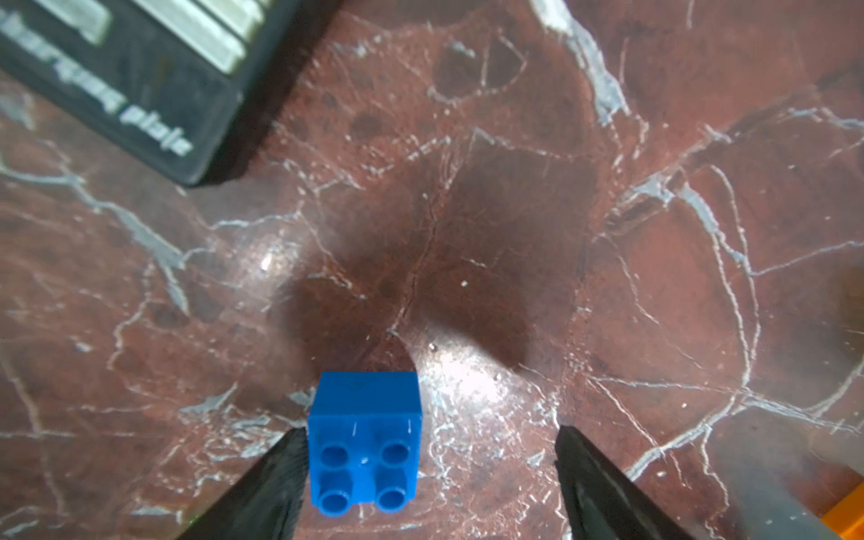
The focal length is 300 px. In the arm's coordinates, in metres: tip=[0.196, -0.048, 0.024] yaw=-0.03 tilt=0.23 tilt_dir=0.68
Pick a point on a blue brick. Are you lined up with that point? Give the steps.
Blue brick: pixel (367, 413)
Spot straight below the gripper: (424, 406)
Offset right in the image ≈ -0.017 m
Offset up in the image ≈ 0.015 m, ignoring height (the point only appears below the landing spot because of the viewpoint)
Image right, in the arm's axes = (cos(yaw), sin(yaw)) = (cos(-0.03), sin(-0.03)) = (1.000, -0.030)
Image up, in the arm's axes = (-sin(yaw), cos(yaw)) = (0.030, 1.000)
Move = offset right · image right + offset up · image up = -0.017 · (1.000, -0.030) + 0.015 · (0.030, 1.000) = (-0.017, 0.016) m
Goal = tip + move = (0.196, -0.048) + (-0.017, 0.016) = (0.179, -0.032) m
Distance to move = √((-0.017)² + 0.016²) = 0.023 m
Lined up (within 0.02 m)? 0.023 ≥ 0.02, so no
